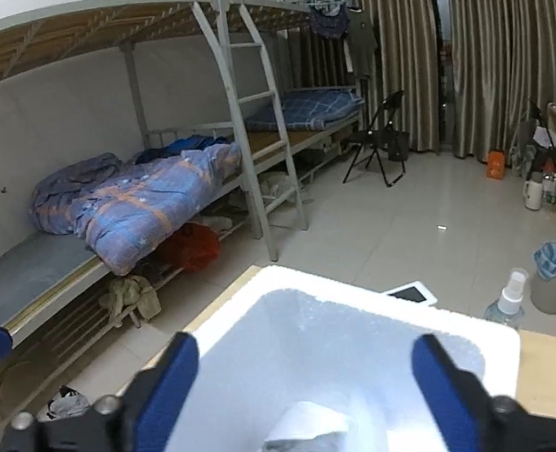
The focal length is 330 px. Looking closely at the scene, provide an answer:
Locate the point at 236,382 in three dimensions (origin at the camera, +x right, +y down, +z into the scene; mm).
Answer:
(-28, 101, 197)

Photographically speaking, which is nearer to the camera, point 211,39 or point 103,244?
point 103,244

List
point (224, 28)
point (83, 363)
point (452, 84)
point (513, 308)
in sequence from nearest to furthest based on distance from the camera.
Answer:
1. point (513, 308)
2. point (83, 363)
3. point (224, 28)
4. point (452, 84)

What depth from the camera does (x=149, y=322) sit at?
1511 millimetres

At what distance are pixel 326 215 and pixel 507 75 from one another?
224.7 cm

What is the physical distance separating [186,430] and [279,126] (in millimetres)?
1839

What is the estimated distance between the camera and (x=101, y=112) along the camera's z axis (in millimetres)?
1973

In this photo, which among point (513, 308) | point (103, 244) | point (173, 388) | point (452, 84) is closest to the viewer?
point (173, 388)

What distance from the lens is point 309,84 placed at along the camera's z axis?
3.583 m

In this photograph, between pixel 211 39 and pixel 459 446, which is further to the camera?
pixel 211 39

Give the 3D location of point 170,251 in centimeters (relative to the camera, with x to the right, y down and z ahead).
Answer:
(-57.5, 12.9, 170.2)

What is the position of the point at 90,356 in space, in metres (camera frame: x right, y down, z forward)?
(-0.908, 0.597, 1.313)

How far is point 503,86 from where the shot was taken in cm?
237.6

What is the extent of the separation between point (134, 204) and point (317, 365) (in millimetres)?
1165

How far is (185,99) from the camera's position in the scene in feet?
8.393

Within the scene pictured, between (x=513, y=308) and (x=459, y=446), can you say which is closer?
(x=459, y=446)

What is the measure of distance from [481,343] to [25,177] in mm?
2243

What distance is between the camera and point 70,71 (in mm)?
1702

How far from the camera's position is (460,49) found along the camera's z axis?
8.066 ft

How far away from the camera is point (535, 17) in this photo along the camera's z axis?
1876 mm

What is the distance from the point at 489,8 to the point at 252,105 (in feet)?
8.258

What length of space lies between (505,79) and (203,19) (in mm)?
2691

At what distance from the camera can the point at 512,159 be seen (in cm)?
244.7
